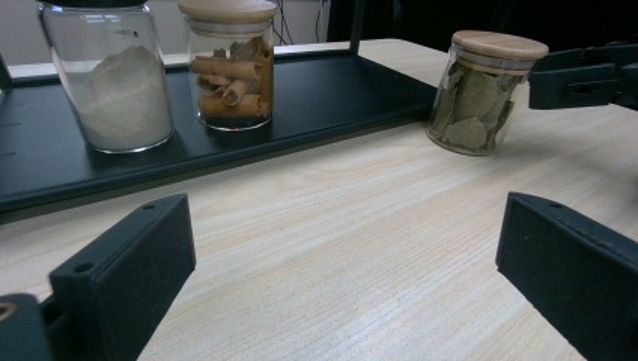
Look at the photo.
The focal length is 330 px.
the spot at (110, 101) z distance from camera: 191 mm
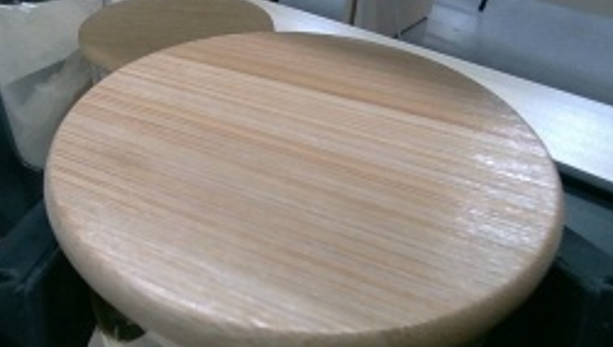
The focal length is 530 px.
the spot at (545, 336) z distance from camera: 78 mm
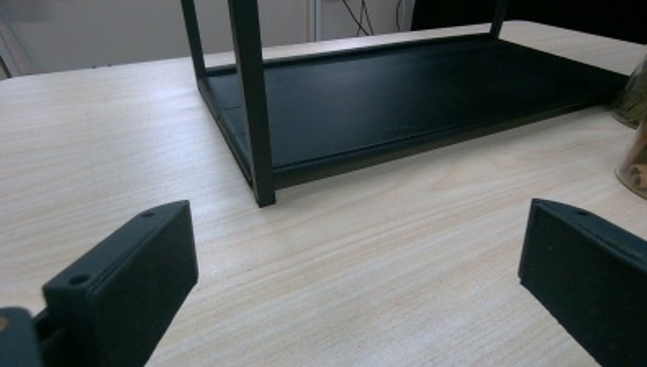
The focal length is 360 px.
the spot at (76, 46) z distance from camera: 1292 mm
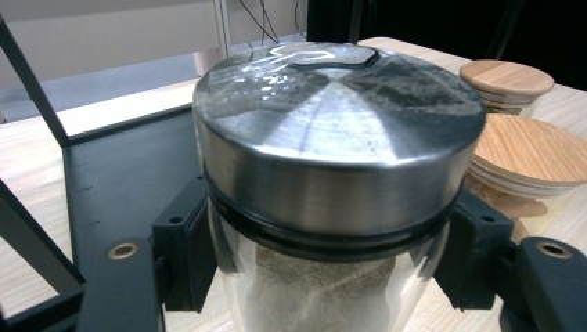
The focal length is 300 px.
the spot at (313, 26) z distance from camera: 1348 mm
